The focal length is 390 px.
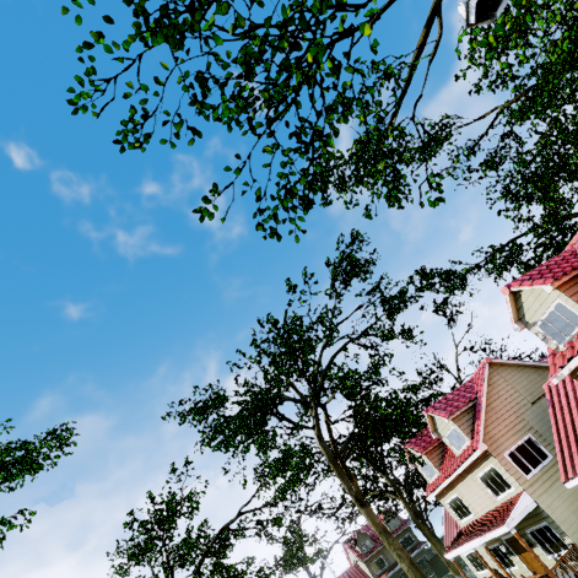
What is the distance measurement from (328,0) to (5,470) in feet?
86.8

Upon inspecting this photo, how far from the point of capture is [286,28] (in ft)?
21.9

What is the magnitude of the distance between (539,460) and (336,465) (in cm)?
1822

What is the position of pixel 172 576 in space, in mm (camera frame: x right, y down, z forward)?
(-4865, 12063, 15845)

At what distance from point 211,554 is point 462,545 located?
13.1 m

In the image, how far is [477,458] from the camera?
64.4 ft

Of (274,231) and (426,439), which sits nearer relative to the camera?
(274,231)

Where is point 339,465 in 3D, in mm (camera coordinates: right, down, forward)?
(4415, 15499, 33448)

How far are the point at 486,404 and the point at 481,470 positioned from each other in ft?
11.0

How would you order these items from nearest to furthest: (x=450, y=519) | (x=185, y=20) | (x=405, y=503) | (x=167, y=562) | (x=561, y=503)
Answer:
(x=185, y=20) < (x=167, y=562) < (x=561, y=503) < (x=450, y=519) < (x=405, y=503)

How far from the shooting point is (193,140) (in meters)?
7.71

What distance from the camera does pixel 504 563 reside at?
21030 mm

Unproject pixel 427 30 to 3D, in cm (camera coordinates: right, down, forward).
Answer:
(434, -803, 1269)

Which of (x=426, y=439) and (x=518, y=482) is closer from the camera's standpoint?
(x=518, y=482)

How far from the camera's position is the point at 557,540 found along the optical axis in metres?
17.0

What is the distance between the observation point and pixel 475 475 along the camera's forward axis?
20.3 metres

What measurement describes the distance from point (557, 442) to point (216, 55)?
19.7 meters

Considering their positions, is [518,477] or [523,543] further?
[518,477]

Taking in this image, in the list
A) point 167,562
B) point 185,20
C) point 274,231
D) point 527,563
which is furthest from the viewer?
point 527,563

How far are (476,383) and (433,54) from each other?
16.9 meters

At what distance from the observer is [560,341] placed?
13584 mm

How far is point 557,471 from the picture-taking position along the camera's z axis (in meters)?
18.2

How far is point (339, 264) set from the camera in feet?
123
